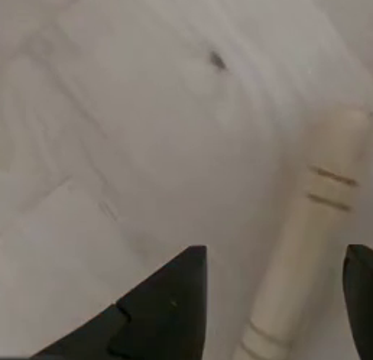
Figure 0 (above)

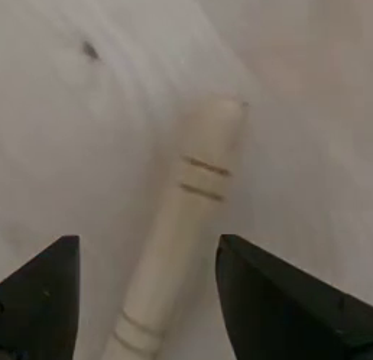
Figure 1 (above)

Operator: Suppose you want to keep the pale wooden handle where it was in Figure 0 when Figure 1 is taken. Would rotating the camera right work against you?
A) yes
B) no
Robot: A
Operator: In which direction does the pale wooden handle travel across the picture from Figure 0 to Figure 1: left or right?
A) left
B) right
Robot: A
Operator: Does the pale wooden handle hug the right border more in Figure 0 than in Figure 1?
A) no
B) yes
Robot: B
